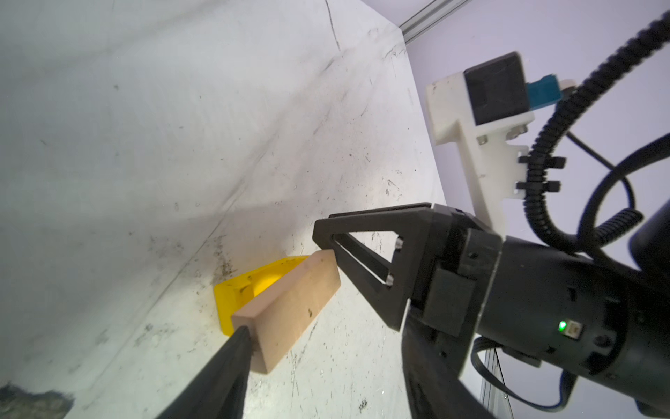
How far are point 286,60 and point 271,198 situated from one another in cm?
12.8

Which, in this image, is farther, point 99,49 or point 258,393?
point 258,393

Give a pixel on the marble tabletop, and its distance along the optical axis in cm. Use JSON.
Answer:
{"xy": [181, 145], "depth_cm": 14.1}

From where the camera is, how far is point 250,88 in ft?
0.607

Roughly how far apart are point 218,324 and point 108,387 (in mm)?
49

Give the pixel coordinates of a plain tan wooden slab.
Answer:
(290, 301)

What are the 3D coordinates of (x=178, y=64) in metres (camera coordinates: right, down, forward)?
(-0.094, -0.083, 0.147)

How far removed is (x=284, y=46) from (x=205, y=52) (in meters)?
0.084

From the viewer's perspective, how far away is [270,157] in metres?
0.188

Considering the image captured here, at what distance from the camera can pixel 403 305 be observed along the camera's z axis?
130 mm

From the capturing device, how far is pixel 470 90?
125mm

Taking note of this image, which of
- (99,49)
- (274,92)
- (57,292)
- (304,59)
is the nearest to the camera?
(57,292)

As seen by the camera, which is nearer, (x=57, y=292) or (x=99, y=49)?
(x=57, y=292)

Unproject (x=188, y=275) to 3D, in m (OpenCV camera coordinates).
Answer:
(-0.079, 0.036, 0.132)

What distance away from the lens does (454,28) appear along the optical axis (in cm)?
48.6

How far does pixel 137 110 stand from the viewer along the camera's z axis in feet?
0.418

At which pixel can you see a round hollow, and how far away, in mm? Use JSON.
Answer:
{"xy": [229, 301], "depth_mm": 133}

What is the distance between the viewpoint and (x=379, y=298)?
0.140 m

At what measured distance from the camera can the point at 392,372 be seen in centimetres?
26.3

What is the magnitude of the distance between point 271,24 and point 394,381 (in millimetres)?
361
